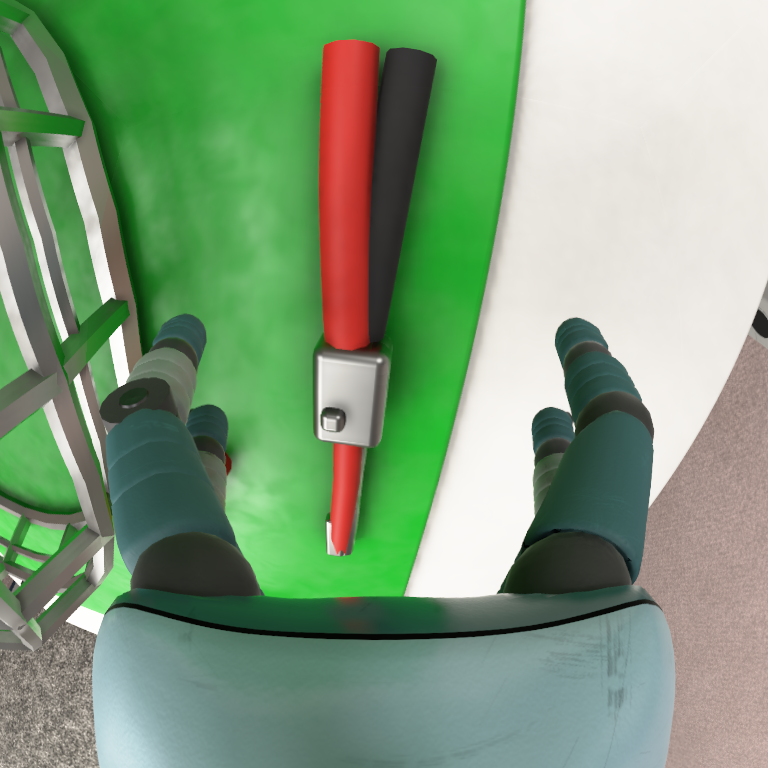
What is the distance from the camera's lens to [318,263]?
0.166 metres

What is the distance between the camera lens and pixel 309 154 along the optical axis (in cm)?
13.9

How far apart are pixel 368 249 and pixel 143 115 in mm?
130

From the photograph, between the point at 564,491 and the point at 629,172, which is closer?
the point at 564,491

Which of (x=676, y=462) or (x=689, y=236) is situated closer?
(x=689, y=236)

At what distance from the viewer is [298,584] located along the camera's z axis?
0.326 metres

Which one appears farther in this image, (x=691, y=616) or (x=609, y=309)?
(x=691, y=616)

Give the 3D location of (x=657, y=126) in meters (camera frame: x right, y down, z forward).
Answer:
(0.144, -0.136, 0.130)

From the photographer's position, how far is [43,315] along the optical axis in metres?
0.091

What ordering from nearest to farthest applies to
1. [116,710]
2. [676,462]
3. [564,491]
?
[116,710] < [564,491] < [676,462]

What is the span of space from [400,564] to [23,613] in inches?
11.07

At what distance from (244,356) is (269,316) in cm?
2.8

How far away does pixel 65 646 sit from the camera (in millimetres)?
1045

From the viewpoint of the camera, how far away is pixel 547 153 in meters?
0.146

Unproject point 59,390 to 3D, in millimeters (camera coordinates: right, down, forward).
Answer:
(-118, 2, 103)

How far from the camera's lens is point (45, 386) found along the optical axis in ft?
0.316

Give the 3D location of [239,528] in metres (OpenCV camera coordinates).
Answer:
(-0.116, 0.116, 0.275)

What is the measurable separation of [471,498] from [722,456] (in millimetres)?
1520

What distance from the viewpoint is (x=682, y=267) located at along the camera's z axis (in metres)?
0.173

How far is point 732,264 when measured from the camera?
16.8 centimetres

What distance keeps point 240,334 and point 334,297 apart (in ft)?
0.213

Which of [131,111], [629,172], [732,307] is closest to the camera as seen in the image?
[131,111]

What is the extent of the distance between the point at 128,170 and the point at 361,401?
0.163 meters
